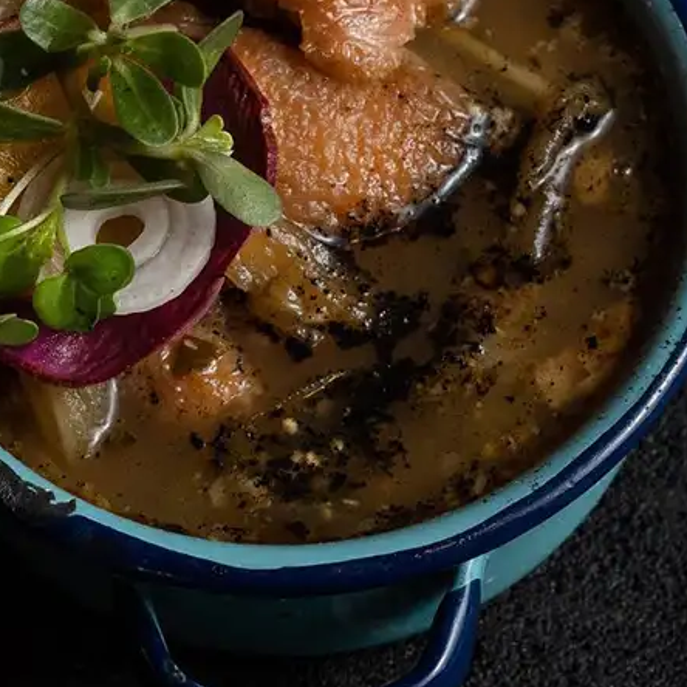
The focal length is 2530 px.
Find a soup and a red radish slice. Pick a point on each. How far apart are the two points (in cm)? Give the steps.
Soup: pixel (375, 191), depth ~ 35.2 cm
Red radish slice: pixel (187, 304), depth ~ 32.6 cm
Gap across the image ~ 2.7 cm
Depth gap = 35.2 - 32.6 = 2.6 cm
Straight-line distance = sqrt(gap across the image**2 + depth gap**2) = sqrt(2.7**2 + 2.6**2) = 3.7 cm
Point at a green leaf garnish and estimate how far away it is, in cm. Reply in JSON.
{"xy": [84, 150], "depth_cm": 31.9}
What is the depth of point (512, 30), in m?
0.363
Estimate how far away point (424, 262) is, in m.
0.351
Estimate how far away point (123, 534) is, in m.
0.319
